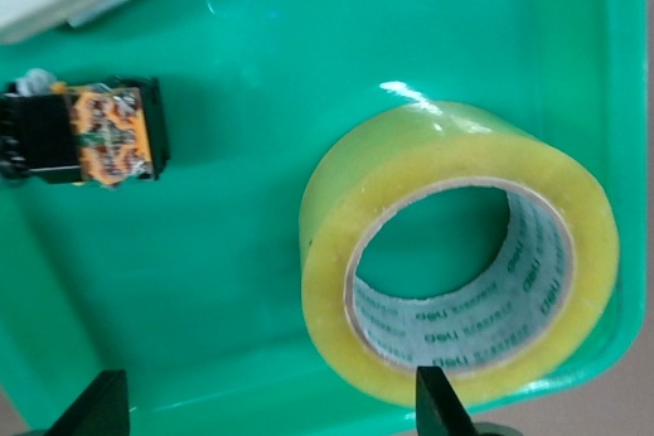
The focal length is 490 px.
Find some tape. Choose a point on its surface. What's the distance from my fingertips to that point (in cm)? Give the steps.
Where the fingertips would meet: pixel (274, 377), depth: about 16.4 cm
Tape: pixel (504, 329), depth: about 19.6 cm
Forward = object depth - fingertip depth = 19.6 - 16.4 = 3.2 cm
Right of the fingertips: about 9.1 cm
Down from the fingertips: about -0.7 cm
Straight-line distance = sqrt(forward^2 + right^2 + down^2) = sqrt(3.2^2 + 9.1^2 + (-0.7)^2) = 9.7 cm
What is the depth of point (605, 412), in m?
0.26
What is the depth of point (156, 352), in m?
0.22
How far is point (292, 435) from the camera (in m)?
0.22
